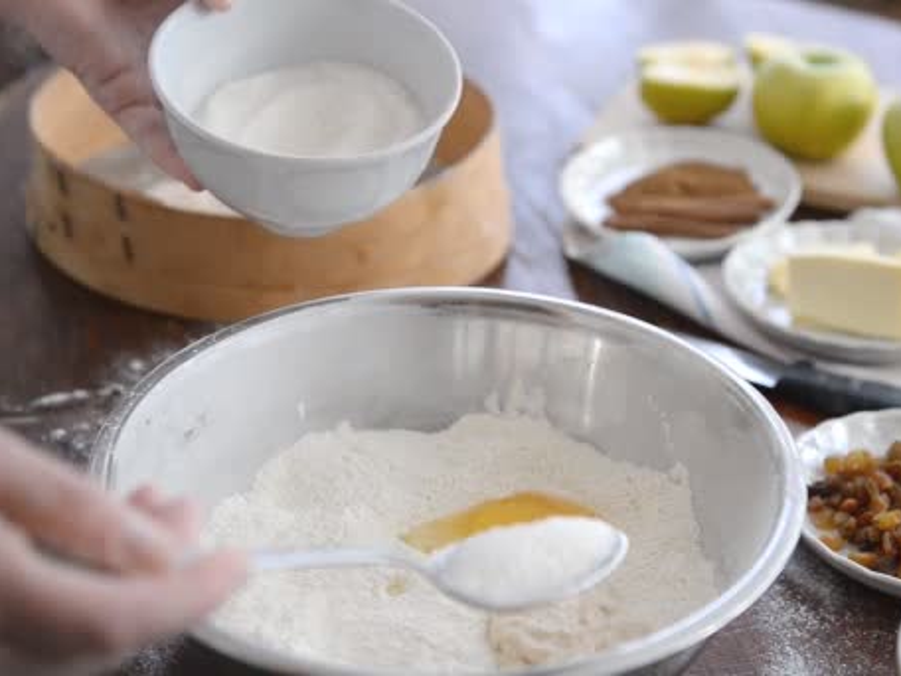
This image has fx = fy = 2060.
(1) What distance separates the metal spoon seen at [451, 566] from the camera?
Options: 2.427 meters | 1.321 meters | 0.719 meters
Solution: 0.719 meters
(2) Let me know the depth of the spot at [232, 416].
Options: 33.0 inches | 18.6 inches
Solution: 33.0 inches
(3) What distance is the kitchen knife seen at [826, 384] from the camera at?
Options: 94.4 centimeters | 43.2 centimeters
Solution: 94.4 centimeters
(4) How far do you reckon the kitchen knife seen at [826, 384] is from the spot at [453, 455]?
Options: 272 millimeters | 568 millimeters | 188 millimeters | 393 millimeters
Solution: 188 millimeters
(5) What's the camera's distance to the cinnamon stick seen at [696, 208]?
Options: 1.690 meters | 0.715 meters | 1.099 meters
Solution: 1.099 meters
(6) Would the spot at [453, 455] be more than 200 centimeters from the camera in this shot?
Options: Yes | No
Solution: No
